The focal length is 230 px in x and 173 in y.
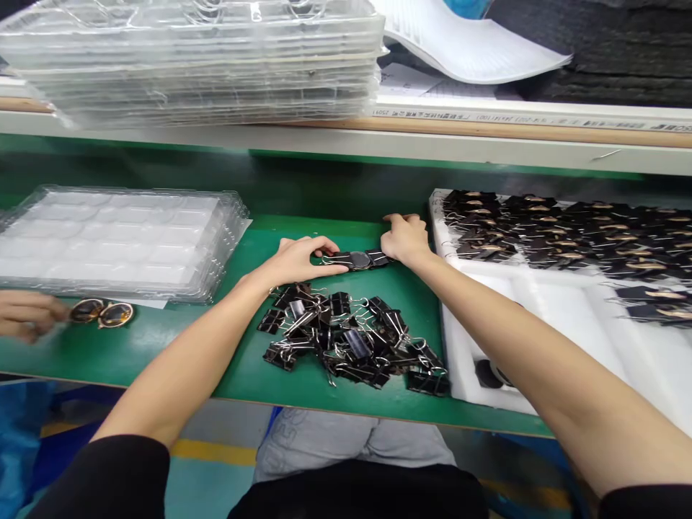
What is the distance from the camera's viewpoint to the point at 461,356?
0.975 feet

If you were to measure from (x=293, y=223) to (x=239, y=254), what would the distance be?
0.132m

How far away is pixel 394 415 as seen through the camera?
0.911 feet

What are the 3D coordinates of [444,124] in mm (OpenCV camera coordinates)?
(91, -169, 232)

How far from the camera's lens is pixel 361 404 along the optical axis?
27.8 centimetres

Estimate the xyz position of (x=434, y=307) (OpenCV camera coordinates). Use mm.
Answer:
(133, 98, 374)

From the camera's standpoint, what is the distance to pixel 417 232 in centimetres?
39.3

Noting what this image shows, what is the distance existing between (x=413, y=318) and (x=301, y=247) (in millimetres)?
219

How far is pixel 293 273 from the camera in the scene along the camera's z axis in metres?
0.315

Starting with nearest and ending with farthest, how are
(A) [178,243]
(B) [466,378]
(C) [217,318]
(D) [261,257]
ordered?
1. (C) [217,318]
2. (B) [466,378]
3. (A) [178,243]
4. (D) [261,257]

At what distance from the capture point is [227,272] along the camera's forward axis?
35.0cm

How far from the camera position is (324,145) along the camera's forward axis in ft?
0.835

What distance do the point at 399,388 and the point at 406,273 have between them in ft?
0.694

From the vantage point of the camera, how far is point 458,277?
12.00 inches

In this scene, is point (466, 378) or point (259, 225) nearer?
point (466, 378)

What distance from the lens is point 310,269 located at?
331mm

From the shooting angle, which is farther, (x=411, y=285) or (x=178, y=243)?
(x=411, y=285)

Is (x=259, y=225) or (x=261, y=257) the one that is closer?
(x=261, y=257)

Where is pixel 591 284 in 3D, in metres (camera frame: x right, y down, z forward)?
(0.360, 0.049, 0.398)

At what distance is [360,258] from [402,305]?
0.116m

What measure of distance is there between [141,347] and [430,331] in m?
0.408

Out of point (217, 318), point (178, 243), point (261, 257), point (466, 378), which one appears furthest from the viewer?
point (261, 257)

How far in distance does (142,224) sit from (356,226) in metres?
0.376
